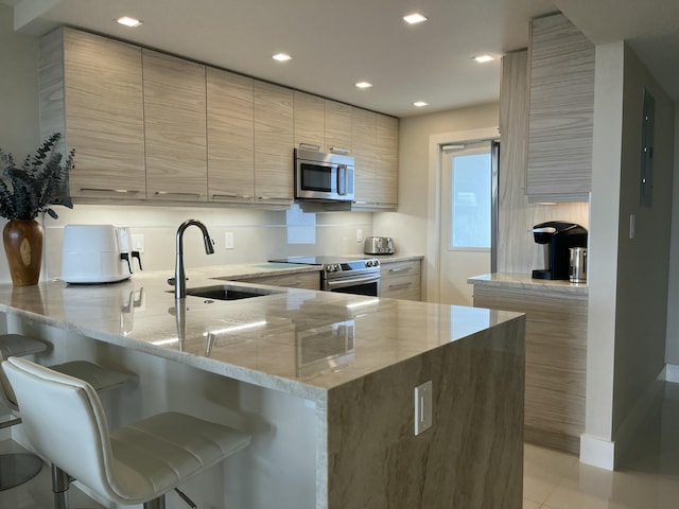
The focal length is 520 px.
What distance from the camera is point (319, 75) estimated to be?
12.2ft

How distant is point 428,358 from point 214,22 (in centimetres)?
227

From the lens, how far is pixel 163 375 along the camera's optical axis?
1.92m

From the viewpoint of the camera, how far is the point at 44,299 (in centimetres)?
219

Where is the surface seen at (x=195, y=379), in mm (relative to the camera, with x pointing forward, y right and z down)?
(1791, -492, 426)

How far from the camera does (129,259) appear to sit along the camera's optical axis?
2855 mm

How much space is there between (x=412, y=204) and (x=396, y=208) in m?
0.18

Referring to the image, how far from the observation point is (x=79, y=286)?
103 inches

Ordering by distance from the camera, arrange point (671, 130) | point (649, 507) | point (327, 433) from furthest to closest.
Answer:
point (671, 130) > point (649, 507) > point (327, 433)

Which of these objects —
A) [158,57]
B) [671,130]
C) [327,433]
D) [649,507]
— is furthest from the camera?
[671,130]

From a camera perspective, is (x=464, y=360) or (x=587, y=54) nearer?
(x=464, y=360)

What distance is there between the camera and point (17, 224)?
2637 mm

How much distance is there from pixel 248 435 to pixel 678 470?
224 centimetres

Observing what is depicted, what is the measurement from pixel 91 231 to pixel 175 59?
127 centimetres

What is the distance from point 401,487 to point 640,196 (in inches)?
95.3

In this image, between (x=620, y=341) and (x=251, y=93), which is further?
(x=251, y=93)

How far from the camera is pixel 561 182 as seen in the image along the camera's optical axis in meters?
2.71

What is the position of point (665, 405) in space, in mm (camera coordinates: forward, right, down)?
(3484, 2170, 1006)

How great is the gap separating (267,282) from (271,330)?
208cm

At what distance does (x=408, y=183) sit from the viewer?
5145 mm

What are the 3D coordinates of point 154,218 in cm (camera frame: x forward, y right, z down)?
(354, -125, -24)

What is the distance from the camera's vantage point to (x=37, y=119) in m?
2.97
